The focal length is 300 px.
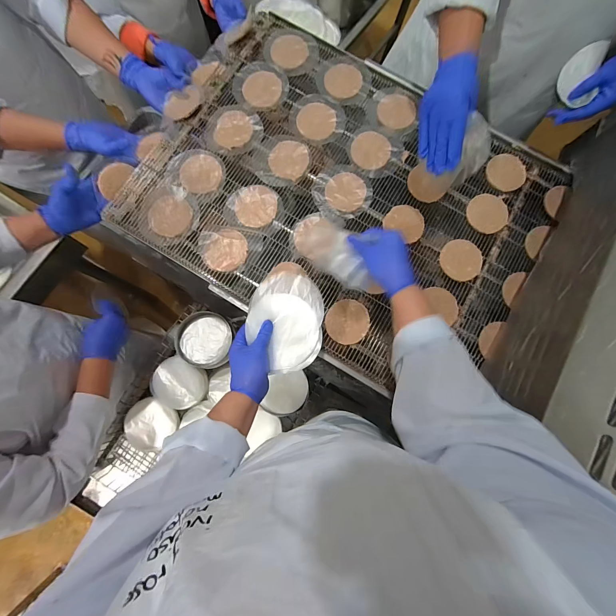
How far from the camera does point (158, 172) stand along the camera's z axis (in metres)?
0.62

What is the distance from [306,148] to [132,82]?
403 millimetres

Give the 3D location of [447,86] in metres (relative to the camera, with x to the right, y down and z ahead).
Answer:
(0.214, -0.340, 0.460)

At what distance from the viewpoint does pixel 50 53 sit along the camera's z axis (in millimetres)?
707

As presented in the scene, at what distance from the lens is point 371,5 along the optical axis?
101.4 cm

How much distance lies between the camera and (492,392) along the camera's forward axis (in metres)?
0.39

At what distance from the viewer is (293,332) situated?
0.50 m

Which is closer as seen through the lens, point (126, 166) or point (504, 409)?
point (504, 409)

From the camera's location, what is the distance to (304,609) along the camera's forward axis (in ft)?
0.45

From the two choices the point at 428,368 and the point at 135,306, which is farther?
the point at 135,306

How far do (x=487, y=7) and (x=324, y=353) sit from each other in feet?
2.05

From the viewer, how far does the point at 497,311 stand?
1.960 ft

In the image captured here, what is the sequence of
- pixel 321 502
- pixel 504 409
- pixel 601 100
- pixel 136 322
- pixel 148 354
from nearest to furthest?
pixel 321 502, pixel 504 409, pixel 601 100, pixel 148 354, pixel 136 322

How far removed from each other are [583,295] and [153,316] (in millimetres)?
1542

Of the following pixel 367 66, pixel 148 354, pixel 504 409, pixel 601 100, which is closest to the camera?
pixel 504 409

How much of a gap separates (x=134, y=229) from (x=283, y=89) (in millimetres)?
441

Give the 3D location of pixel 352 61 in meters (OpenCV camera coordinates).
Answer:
(0.101, -0.564, 0.686)

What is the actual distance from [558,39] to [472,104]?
31.1cm

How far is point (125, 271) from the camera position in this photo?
1.79m

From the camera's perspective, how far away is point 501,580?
153mm

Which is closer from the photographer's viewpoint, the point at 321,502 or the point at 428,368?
the point at 321,502

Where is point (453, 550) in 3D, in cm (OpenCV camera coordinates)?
(8.3, 13.8, 17.1)

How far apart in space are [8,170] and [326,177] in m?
0.85
